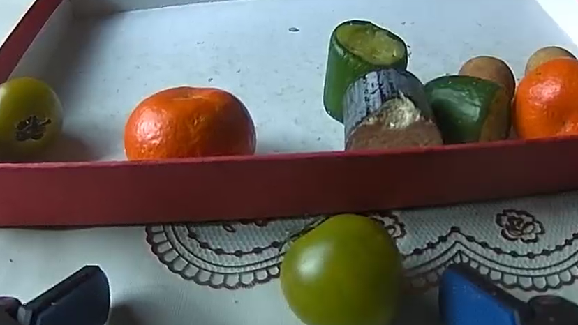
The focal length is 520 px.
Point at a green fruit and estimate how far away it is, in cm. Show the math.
Position in the image: (342, 271)
Edges: (280, 276), (401, 276)
Apparent span = 401 - 280 = 121 px
True span: about 3.3 cm
Depth = focal length * true span / apparent span = 520 * 3.3 / 121 = 14.2 cm
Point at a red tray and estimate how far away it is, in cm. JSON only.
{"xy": [63, 192], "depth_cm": 16.2}
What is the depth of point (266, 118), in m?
0.222
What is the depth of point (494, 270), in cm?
15.7
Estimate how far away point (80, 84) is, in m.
0.249
